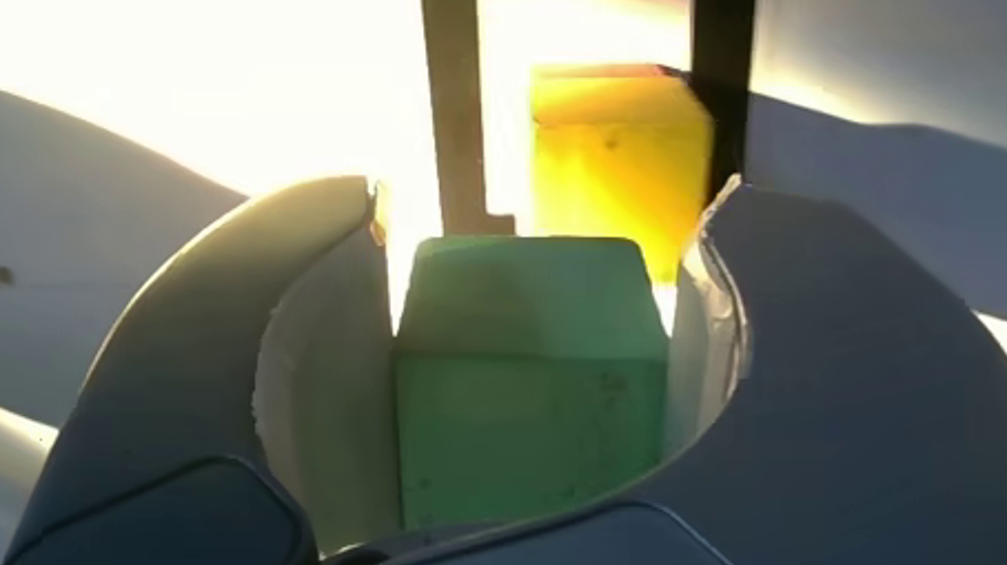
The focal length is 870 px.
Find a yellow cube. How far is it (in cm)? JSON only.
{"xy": [619, 153], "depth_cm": 19.0}
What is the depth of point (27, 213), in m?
0.31
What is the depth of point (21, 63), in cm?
28.3
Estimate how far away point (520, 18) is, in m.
0.26
